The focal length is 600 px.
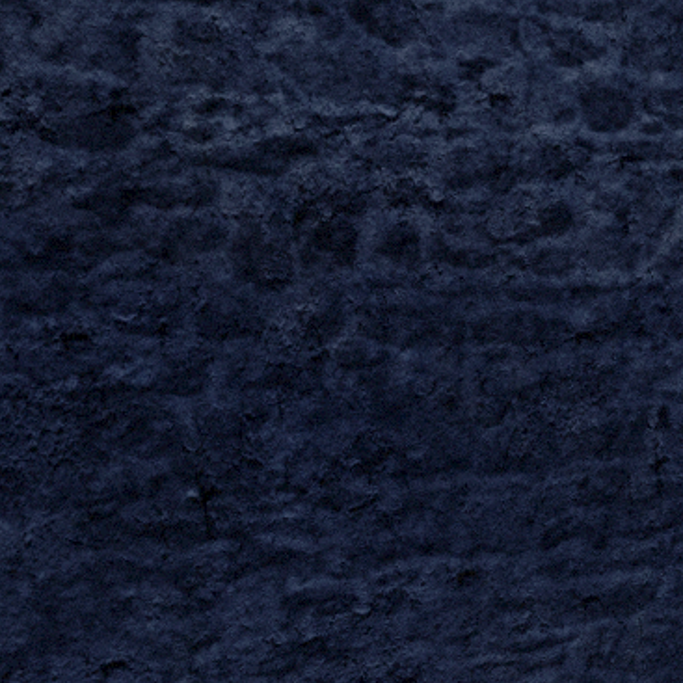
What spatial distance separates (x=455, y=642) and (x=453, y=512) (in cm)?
55

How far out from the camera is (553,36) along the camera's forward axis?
2.13m

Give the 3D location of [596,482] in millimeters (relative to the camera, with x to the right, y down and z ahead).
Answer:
(1080, 586, 2547)

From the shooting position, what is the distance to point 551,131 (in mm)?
2201

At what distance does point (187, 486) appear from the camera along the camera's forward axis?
2.15 metres

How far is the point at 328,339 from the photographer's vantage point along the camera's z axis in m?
2.17

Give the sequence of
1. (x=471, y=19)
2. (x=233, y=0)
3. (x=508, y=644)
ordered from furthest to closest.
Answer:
(x=508, y=644) → (x=471, y=19) → (x=233, y=0)

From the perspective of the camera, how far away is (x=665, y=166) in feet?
7.69

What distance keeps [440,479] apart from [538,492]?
45 centimetres

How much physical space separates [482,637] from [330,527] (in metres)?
0.84

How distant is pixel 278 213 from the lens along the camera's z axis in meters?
2.04

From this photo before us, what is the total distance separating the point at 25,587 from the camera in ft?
6.86

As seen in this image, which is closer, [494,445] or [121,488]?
[121,488]

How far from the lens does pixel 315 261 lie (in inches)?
82.7

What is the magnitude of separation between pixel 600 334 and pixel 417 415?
0.84 m

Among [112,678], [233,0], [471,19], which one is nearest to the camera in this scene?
[233,0]

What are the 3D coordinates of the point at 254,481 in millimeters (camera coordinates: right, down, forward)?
(-309, 489, 2204)

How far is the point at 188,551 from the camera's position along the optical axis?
2196mm

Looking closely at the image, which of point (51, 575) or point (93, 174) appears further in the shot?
point (51, 575)

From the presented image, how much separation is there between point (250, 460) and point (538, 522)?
1.23 metres

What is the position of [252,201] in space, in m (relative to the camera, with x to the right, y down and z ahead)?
(-0.30, -0.48, 2.01)

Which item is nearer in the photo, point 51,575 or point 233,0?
point 233,0

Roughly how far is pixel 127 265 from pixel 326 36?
3.36 ft
